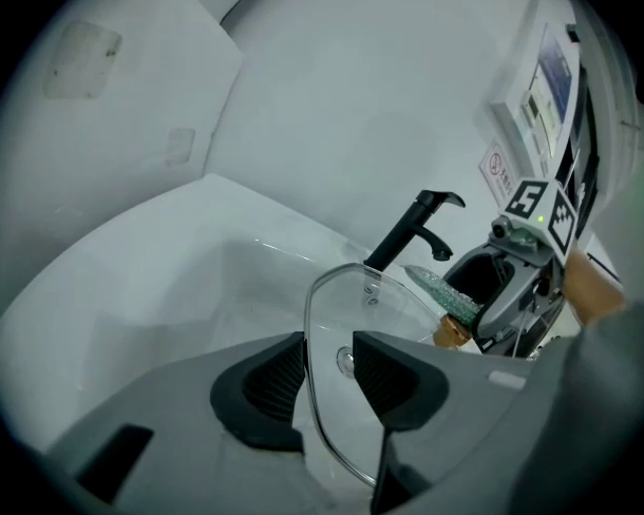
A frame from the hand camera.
what depth is the lid at (344, 304) at
(Unit: inches) Number only.
10.7
Guess how far the spot at (292, 287) is from the lens. (Unit: inches) Number only.
9.4
Tell me the distance from the viewpoint to the spot at (458, 151). (Unit: inches) Number only.
10.5
Say the depth of the spot at (235, 296). (Unit: inches) Number only.
8.1
